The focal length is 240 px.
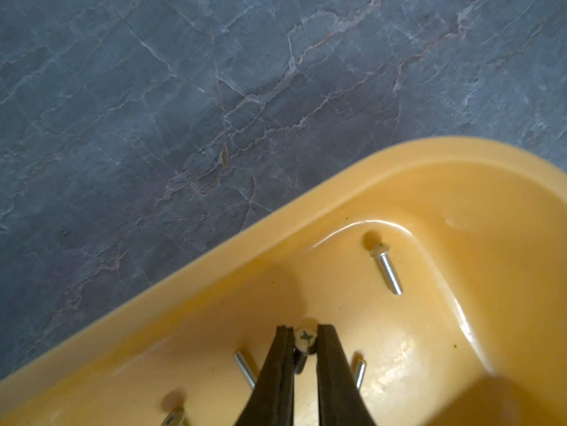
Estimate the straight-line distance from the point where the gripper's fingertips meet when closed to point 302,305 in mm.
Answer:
18

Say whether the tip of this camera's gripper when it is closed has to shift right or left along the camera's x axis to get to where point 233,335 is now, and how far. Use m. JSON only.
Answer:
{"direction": "left", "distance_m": 0.030}

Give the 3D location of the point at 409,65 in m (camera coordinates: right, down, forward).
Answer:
(0.068, -0.074, 0.121)

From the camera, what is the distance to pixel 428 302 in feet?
0.368

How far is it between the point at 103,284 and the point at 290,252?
0.087m

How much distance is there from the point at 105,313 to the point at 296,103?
130 millimetres

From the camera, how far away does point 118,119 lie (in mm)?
121

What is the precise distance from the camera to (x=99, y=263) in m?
0.118

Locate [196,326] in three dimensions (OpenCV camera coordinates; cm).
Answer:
(-3.9, 4.8, 11.3)

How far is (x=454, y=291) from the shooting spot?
112 millimetres

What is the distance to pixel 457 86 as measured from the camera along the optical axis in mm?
120

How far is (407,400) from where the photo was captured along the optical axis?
0.111 m

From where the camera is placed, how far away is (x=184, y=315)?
11.3 centimetres

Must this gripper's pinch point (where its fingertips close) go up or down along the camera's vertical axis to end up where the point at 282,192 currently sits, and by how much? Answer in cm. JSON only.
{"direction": "up", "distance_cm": 5.8}

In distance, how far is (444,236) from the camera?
4.22 inches

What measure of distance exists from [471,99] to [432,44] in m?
0.035

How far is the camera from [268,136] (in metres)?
0.120

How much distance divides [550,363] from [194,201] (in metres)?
0.164

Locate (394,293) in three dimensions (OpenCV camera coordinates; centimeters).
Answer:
(5.4, 3.6, 11.2)

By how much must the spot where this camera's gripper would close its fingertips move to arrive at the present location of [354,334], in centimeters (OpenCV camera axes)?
(2.6, 0.6, 1.6)

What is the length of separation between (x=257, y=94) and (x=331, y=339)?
0.109 metres

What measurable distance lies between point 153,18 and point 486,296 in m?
0.206
